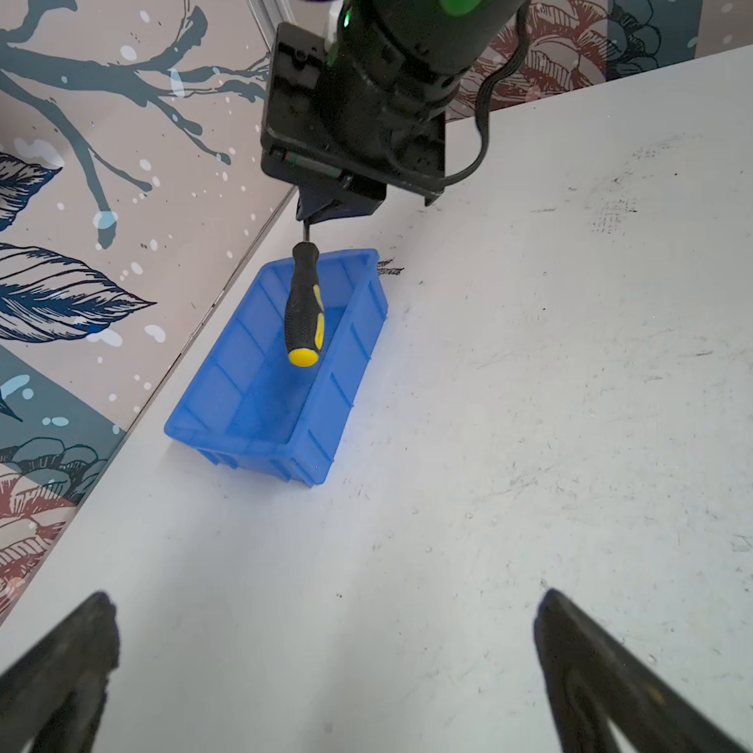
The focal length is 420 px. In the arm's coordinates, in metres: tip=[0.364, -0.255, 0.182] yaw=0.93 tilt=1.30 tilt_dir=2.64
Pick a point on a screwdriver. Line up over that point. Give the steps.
Screwdriver: pixel (305, 304)
Spot straight below the gripper: (473, 728)
Error right in the picture ≈ -0.030 m
Error up in the picture ≈ 0.180 m
Picture right, in the arm's axes = (cos(yaw), sin(yaw)) = (cos(0.93), sin(0.93)) = (0.598, 0.802)
Picture up, in the arm's axes = (-sin(yaw), cos(yaw)) = (-0.802, 0.598)
Move = error right · picture right + error up · picture up = -0.030 · (0.598, 0.802) + 0.180 · (-0.802, 0.598) = (-0.162, 0.084) m
Goal = tip + move = (0.364, -0.255) + (-0.162, 0.084) = (0.202, -0.171) m
Length of the move = √((-0.162)² + 0.084²) = 0.182 m
Lined up to begin with (within 0.02 m)? 0.182 ≥ 0.02, so no
